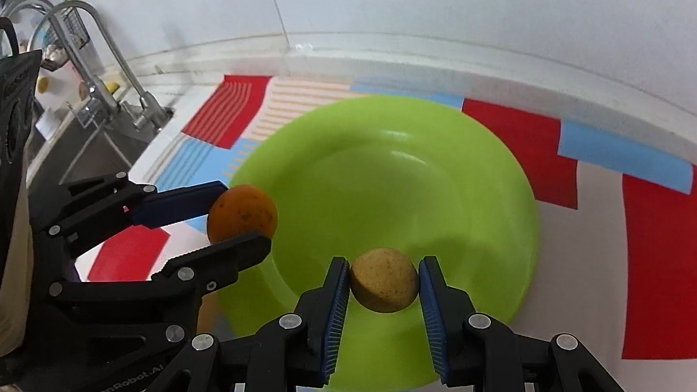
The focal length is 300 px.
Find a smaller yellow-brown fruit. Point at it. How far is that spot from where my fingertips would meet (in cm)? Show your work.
Where the fingertips would meet: at (386, 267), depth ≈ 12.9 cm
Smaller yellow-brown fruit: at (384, 281), depth ≈ 10.9 cm
Forward = object depth - fingertip depth = 10.9 - 12.9 = -2.0 cm
Right of the fingertips ≈ -0.1 cm
Down from the fingertips ≈ 0.0 cm
Distance = √(forward² + right² + down²) = √((-2.0)² + (-0.1)² + 0.0²) = 2.0 cm
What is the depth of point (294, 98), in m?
0.278
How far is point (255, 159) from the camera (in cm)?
22.3
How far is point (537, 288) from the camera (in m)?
0.157
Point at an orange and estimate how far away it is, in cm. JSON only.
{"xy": [242, 213], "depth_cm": 13.6}
